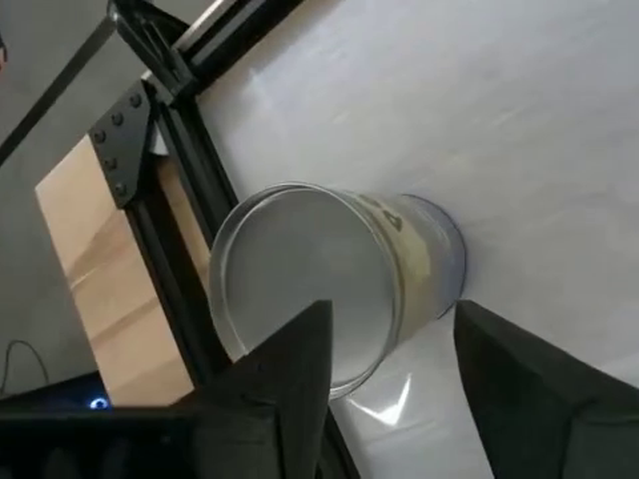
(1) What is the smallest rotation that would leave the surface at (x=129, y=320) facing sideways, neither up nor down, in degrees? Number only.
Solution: 87
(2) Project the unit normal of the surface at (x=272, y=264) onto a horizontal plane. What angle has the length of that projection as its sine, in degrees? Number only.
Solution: 1
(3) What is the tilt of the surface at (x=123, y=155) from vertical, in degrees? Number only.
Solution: 88
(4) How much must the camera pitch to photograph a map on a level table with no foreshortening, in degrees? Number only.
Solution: 31
